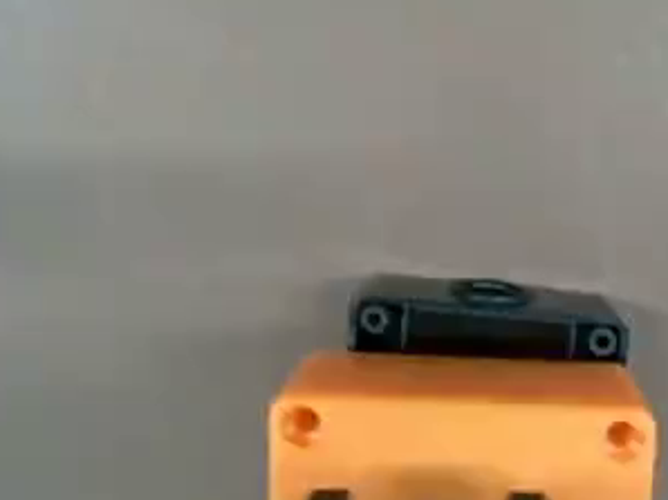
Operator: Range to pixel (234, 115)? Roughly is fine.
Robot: Relative to the camera, pixel (234, 115) sits at a depth of 25 cm.
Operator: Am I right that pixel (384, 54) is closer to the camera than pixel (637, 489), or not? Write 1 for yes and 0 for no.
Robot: 0
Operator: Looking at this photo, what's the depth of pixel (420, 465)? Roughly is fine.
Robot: Measured from the camera, pixel (420, 465) is 17 cm away.
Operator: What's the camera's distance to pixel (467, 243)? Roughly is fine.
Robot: Pixel (467, 243) lies at roughly 24 cm from the camera.
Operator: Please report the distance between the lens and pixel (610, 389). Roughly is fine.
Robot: From the viewpoint of this photo, pixel (610, 389) is 18 cm away.
